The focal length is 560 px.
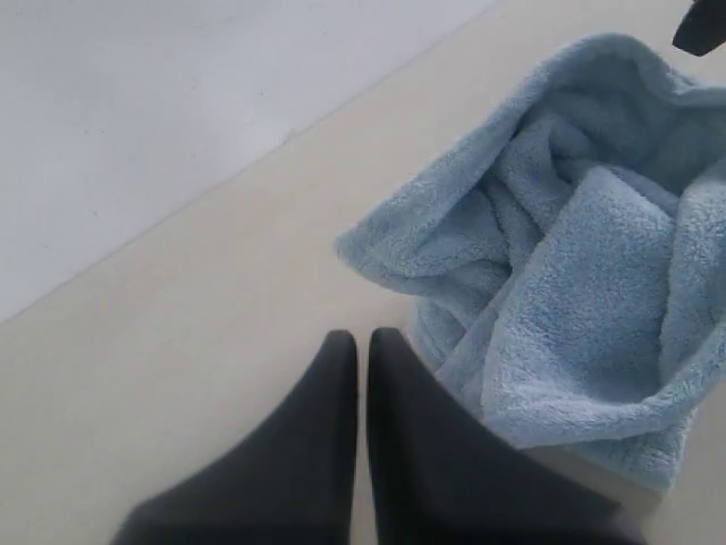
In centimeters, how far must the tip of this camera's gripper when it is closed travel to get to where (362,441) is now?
1.0

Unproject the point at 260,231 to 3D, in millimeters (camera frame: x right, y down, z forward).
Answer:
(-96, -15, 532)

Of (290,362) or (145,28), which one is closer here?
(290,362)

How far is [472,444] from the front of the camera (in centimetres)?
7.2

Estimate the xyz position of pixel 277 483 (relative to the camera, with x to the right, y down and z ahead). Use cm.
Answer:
(-0.9, 2.5, 6.0)

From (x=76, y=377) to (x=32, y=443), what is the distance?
5.7 centimetres

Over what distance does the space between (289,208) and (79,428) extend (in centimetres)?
25.4

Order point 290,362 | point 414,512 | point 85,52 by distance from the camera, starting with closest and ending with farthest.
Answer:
point 414,512
point 290,362
point 85,52

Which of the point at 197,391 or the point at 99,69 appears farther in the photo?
the point at 99,69

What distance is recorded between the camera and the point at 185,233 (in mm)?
560

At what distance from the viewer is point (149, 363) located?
0.446m

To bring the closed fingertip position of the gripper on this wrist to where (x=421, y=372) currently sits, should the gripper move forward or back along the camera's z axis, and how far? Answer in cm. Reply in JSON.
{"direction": "back", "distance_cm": 2.5}

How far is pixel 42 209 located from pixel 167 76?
0.538ft

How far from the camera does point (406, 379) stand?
91mm

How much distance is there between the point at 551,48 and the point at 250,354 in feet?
1.554

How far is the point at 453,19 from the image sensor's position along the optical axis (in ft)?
2.350

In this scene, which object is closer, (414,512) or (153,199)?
(414,512)

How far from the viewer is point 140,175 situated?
548mm

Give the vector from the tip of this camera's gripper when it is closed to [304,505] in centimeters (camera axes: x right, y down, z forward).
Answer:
(-0.7, -0.7, -6.5)

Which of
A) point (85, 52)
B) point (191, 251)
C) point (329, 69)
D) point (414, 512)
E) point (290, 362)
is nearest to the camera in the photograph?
point (414, 512)

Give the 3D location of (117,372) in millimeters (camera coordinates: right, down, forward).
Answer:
(-194, 100, 448)

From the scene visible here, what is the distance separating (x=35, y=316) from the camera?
1.730 ft

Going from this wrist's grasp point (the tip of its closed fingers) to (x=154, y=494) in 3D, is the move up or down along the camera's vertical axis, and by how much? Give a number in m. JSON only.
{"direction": "down", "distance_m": 0.126}

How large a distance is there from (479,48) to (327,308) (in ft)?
1.351

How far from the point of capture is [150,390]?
426 millimetres

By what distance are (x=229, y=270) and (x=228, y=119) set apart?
173 millimetres

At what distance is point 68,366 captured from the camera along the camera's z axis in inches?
18.51
